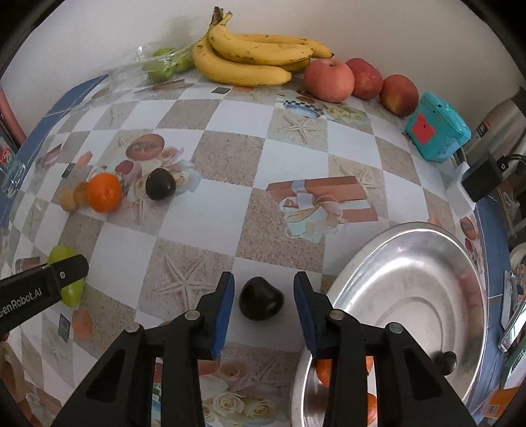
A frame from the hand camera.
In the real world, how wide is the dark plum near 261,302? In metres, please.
0.027

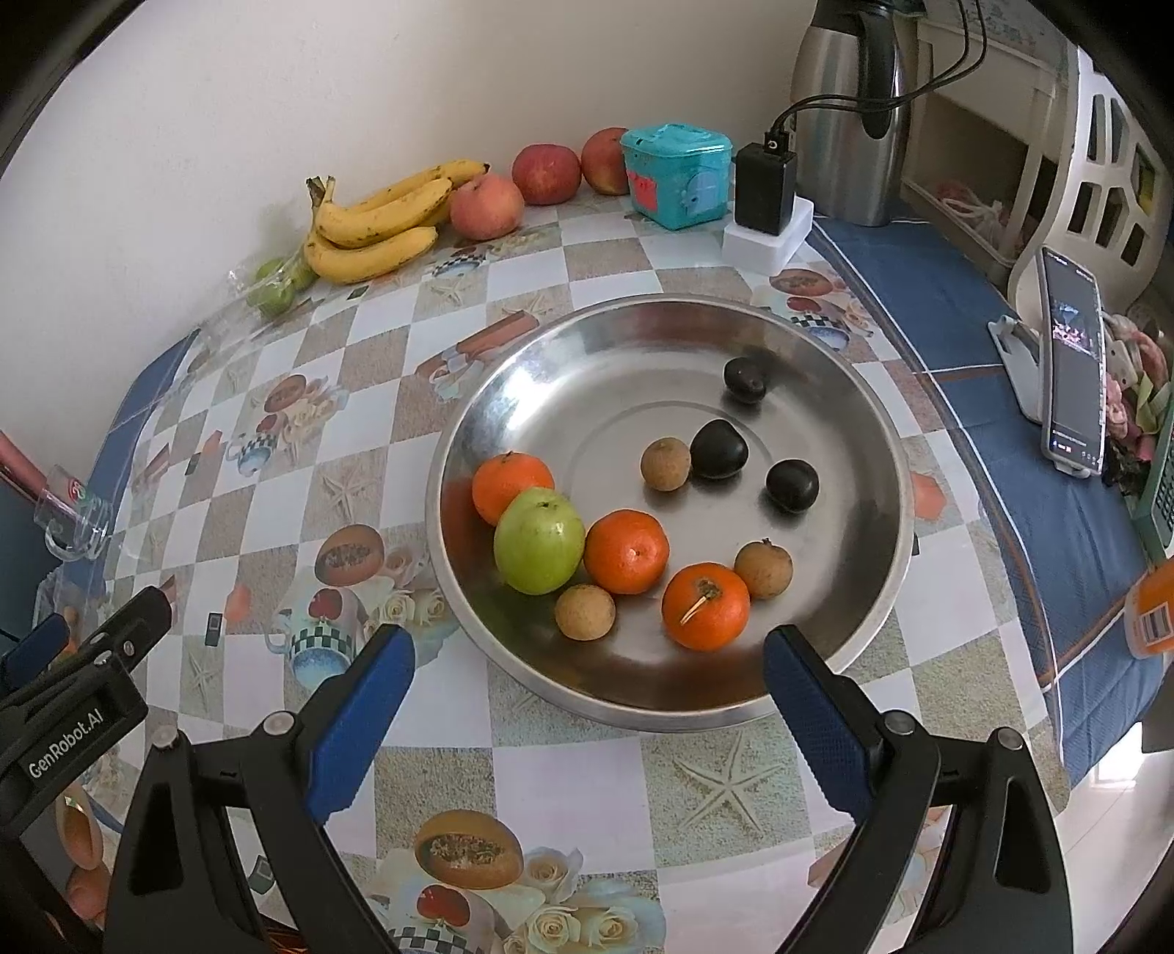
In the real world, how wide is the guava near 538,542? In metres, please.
0.036

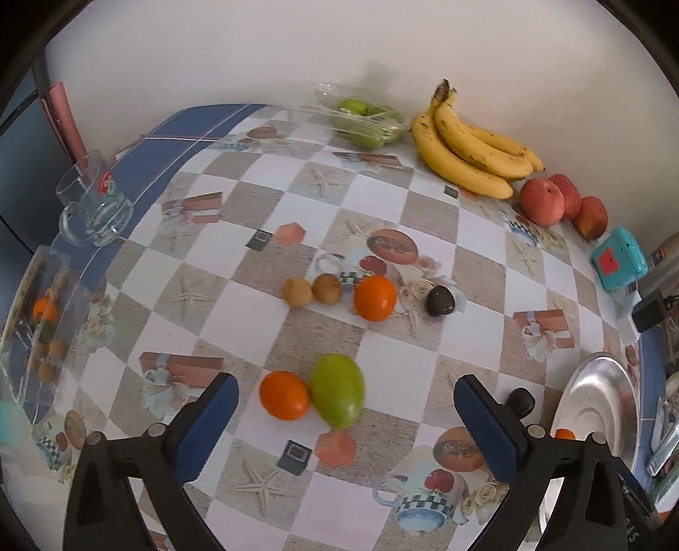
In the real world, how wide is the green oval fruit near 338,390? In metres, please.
0.036

